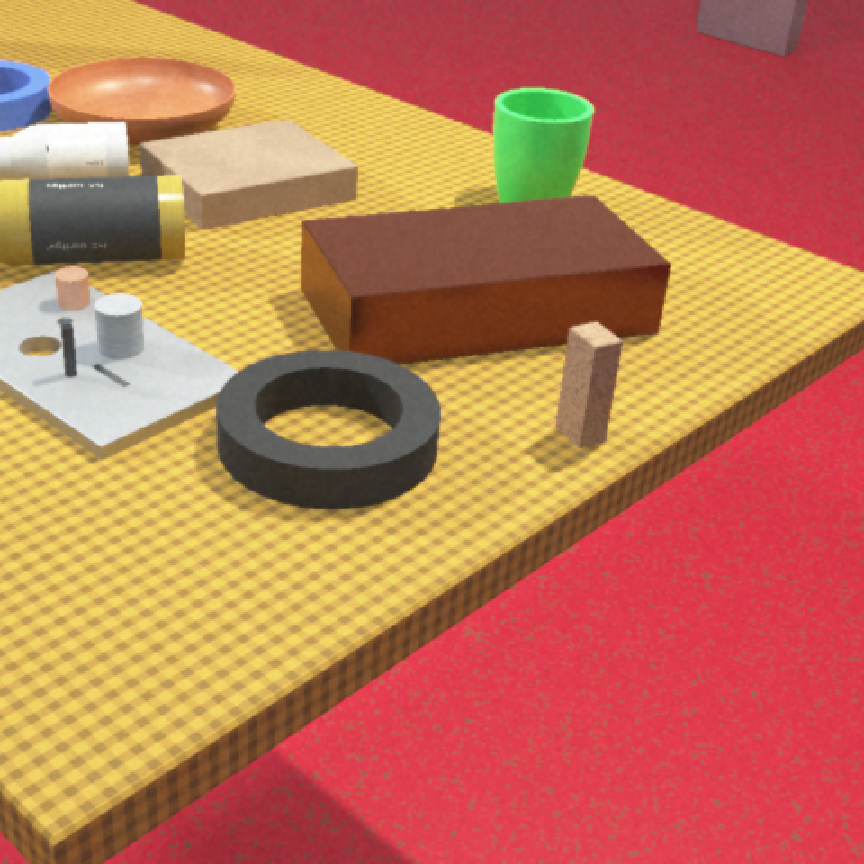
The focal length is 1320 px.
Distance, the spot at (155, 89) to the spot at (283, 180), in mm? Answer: 240 mm
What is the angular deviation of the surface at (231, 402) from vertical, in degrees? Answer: 90°
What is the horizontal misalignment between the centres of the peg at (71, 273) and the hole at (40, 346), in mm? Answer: 54 mm
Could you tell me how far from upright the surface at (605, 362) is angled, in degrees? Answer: 0°
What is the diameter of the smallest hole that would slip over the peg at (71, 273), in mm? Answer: 19 mm
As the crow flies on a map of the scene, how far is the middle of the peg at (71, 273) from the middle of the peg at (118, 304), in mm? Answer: 62 mm
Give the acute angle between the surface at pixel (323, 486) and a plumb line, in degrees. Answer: 0°
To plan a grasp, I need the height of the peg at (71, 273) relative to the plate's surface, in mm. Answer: 19 mm
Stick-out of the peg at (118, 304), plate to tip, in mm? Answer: 27 mm
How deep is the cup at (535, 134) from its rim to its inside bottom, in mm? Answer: 69 mm
